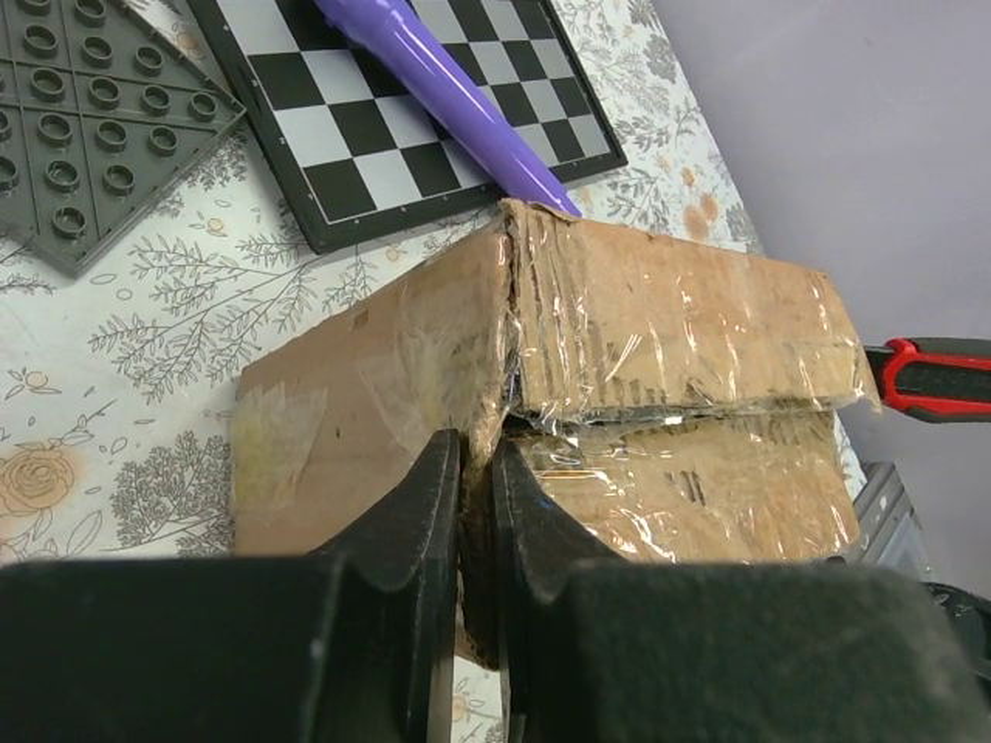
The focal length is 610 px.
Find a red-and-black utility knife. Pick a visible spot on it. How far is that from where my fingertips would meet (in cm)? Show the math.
Where the fingertips would meet: pixel (477, 450), depth ≈ 14.9 cm
Red-and-black utility knife: pixel (934, 380), depth ≈ 22.9 cm
Ahead = object depth - fingertip depth = 22.9 - 14.9 = 8.0 cm
Right of the fingertips ≈ 17.3 cm
Down from the fingertips ≈ -1.7 cm
Distance = √(ahead² + right² + down²) = √(8.0² + 17.3² + (-1.7)²) = 19.1 cm
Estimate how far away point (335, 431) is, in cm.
19.9
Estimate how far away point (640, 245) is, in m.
0.17
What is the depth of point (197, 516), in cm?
29.0
